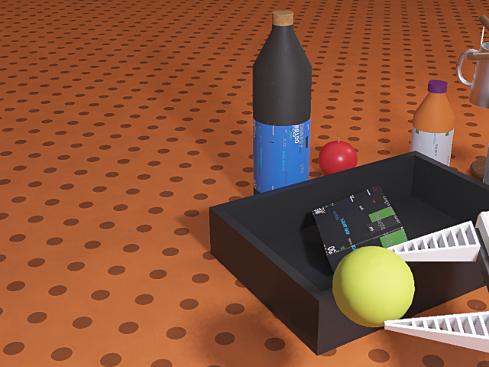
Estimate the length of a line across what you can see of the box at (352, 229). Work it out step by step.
Physical size ≈ 10.3 cm
Edge pixels: (322, 242), (394, 213)
Size in pixels = √((394 − 322)² + (242 − 213)²) = 78 px
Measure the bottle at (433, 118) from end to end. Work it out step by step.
Physical size ≈ 12.2 cm
Edge pixels: (429, 156), (438, 80)
Size in pixels = √((438 − 429)² + (156 − 80)²) = 77 px
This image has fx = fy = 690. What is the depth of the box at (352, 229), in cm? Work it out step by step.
Distance = focal length × physical size ÷ size in pixels = 690 × 10.3 ÷ 78 = 91.1 cm
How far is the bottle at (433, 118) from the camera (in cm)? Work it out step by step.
Distance = focal length × physical size ÷ size in pixels = 690 × 12.2 ÷ 77 = 109.3 cm
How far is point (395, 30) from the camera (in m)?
2.192
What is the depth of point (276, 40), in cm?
97.9
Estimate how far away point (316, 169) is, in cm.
124.3
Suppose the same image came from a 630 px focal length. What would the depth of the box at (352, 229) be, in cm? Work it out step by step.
Distance = focal length × physical size ÷ size in pixels = 630 × 10.3 ÷ 78 = 83.2 cm
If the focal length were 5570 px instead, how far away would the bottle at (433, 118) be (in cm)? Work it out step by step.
Distance = focal length × physical size ÷ size in pixels = 5570 × 12.2 ÷ 77 = 882.5 cm
